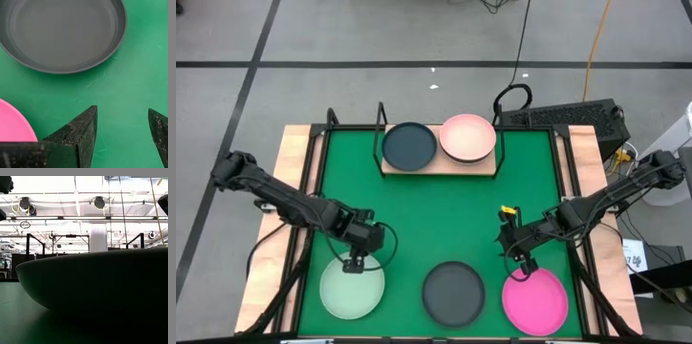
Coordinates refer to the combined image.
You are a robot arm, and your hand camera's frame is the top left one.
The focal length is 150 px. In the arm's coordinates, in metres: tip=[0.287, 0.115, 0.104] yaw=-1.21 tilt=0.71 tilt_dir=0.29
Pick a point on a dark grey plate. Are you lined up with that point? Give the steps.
Dark grey plate: pixel (59, 32)
Spot straight below the gripper: (109, 123)
Offset right in the picture: about -0.078 m
Offset up in the picture: about 0.135 m
Picture right, in the arm's axes = (cos(yaw), sin(yaw)) = (cos(-1.21), sin(-1.21)) = (0.353, -0.936)
Picture up, in the arm's axes = (-sin(yaw), cos(yaw)) = (0.936, 0.353)
Move = offset right * picture right + offset up * picture up = -0.078 * (0.353, -0.936) + 0.135 * (0.936, 0.353) = (0.099, 0.121) m
Goal = tip + move = (0.287, 0.115) + (0.099, 0.121) = (0.386, 0.236) m
Length of the move = sqrt(0.099^2 + 0.121^2) = 0.156 m
Lined up (within 0.02 m)? 0.156 >= 0.02, so no
